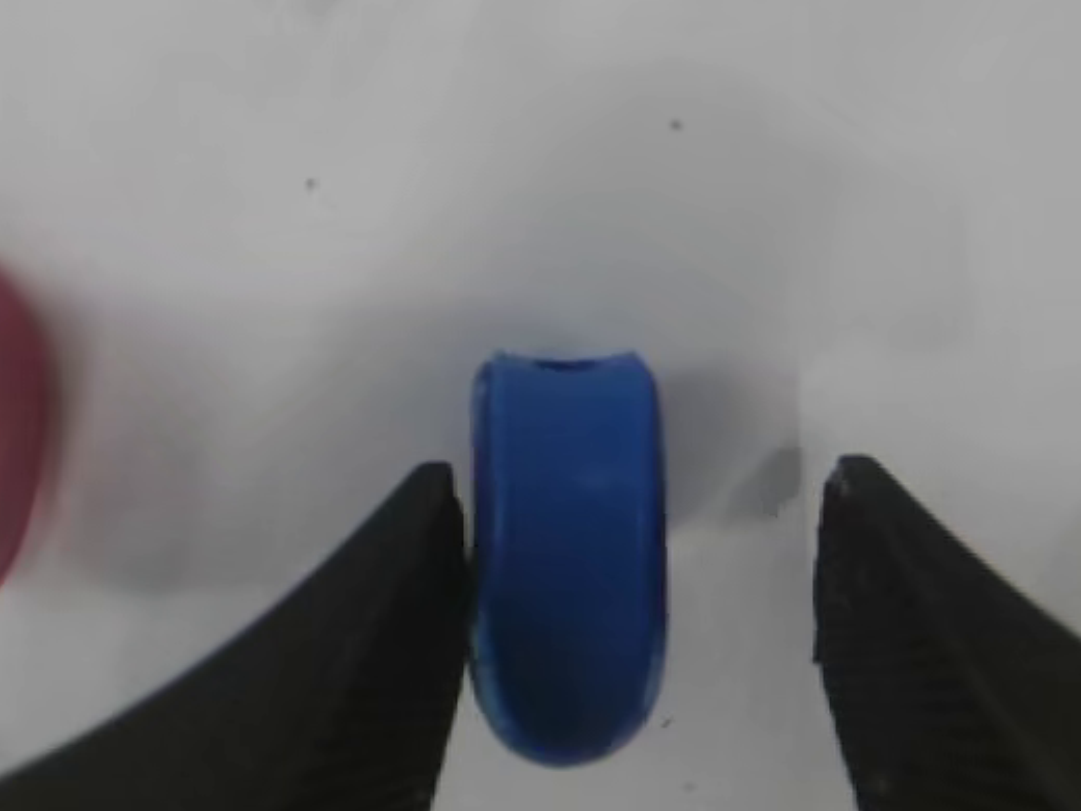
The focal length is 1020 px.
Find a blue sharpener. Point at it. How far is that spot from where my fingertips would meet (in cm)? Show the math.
Where the fingertips would meet: at (639, 488), depth ≈ 12.1 cm
Blue sharpener: at (568, 433), depth ≈ 10.6 cm
Forward = object depth - fingertip depth = 10.6 - 12.1 = -1.5 cm
Right of the fingertips ≈ -0.7 cm
Down from the fingertips ≈ -0.9 cm
Total distance = sqrt(forward^2 + right^2 + down^2) = sqrt((-1.5)^2 + (-0.7)^2 + (-0.9)^2) = 1.9 cm
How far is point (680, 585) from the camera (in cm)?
13.8
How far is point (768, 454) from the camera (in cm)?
13.6
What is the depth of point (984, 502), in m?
0.14
